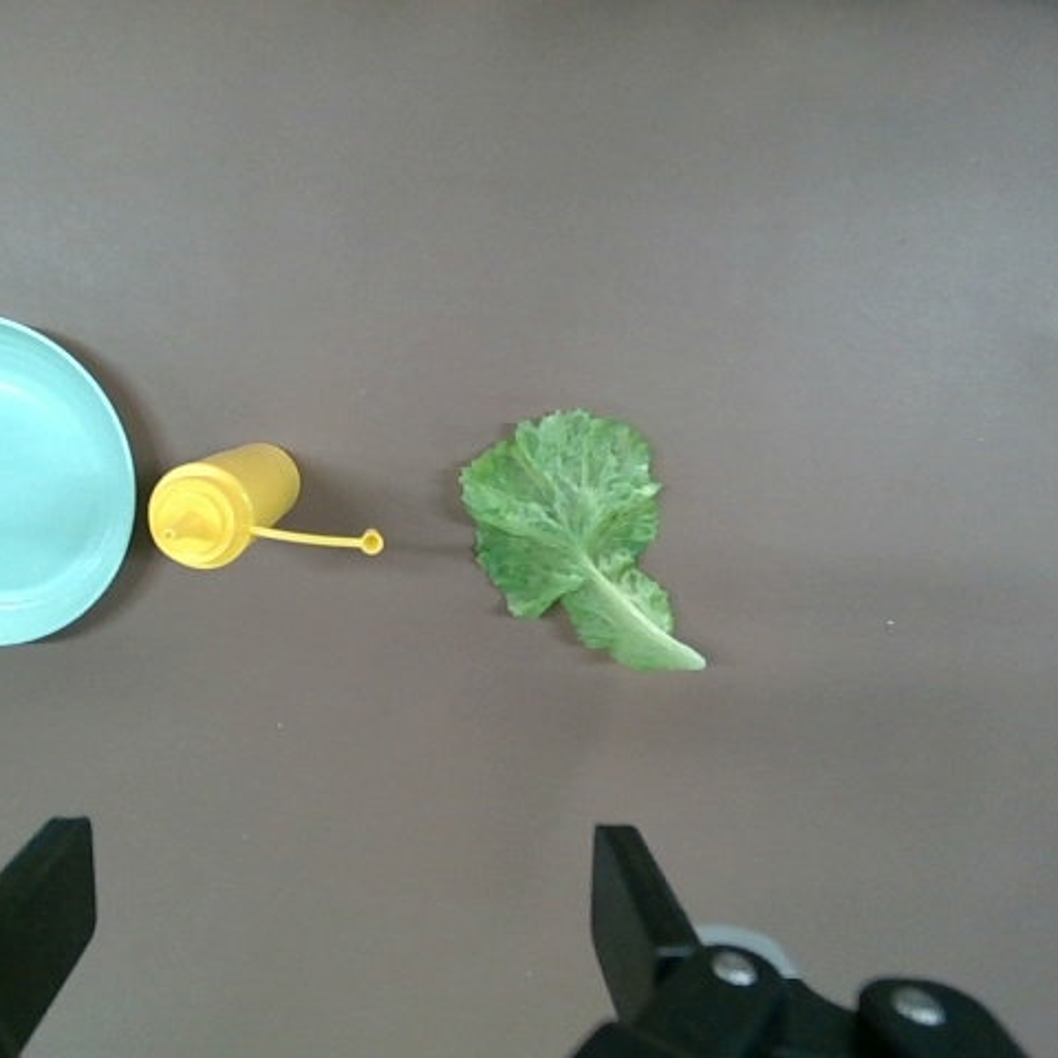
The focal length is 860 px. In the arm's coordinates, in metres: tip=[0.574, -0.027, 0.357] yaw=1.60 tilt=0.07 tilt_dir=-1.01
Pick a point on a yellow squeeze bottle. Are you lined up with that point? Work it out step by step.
Yellow squeeze bottle: pixel (221, 501)
Where the gripper would land: (419, 540)
Gap right in the picture ~ -0.080 m
Gap up in the picture ~ 0.042 m
Picture right, in the arm's axes = (cos(yaw), sin(yaw)) = (cos(1.60), sin(1.60)) = (-0.029, 1.000)
Picture up, in the arm's axes = (-sin(yaw), cos(yaw)) = (-1.000, -0.029)
Move = gap right * picture right + gap up * picture up = -0.080 * (-0.029, 1.000) + 0.042 * (-1.000, -0.029) = (-0.040, -0.081) m
New position = tip + move = (0.574, -0.027) + (-0.040, -0.081) = (0.534, -0.108) m
Distance to move = sqrt((-0.040)**2 + (-0.081)**2) = 0.090 m
Lined up (within 0.02 m)? 0.090 >= 0.02, so no
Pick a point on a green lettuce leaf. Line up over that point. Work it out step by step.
Green lettuce leaf: pixel (560, 497)
Where the gripper would land: (419, 540)
Gap right in the picture ~ 0.083 m
Gap up in the picture ~ 0.028 m
Picture right, in the arm's axes = (cos(yaw), sin(yaw)) = (cos(1.60), sin(1.60)) = (-0.029, 1.000)
Picture up, in the arm's axes = (-sin(yaw), cos(yaw)) = (-1.000, -0.029)
Move = gap right * picture right + gap up * picture up = 0.083 * (-0.029, 1.000) + 0.028 * (-1.000, -0.029) = (-0.030, 0.082) m
New position = tip + move = (0.574, -0.027) + (-0.030, 0.082) = (0.544, 0.055) m
Distance to move = sqrt((-0.030)**2 + 0.082**2) = 0.087 m
Lined up to begin with (within 0.02 m)? 0.087 >= 0.02, so no
